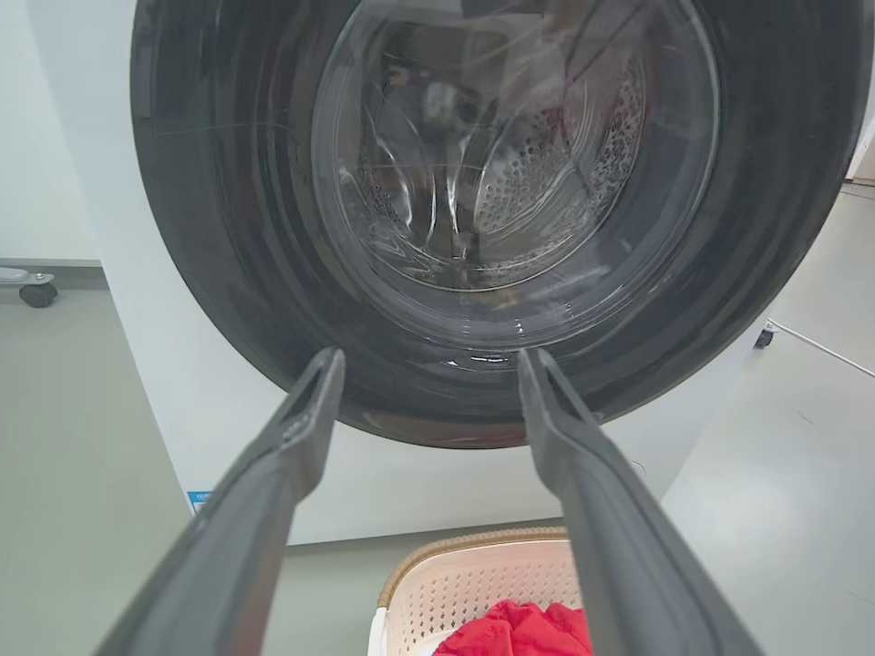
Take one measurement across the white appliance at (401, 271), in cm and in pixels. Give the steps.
True span ≈ 55.1 cm
Endpoints: (107, 271), (790, 271)
Span in pixels = 790 - 107 = 683 px
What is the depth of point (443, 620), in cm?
46.2
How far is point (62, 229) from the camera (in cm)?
104.7
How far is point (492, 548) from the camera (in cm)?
44.6
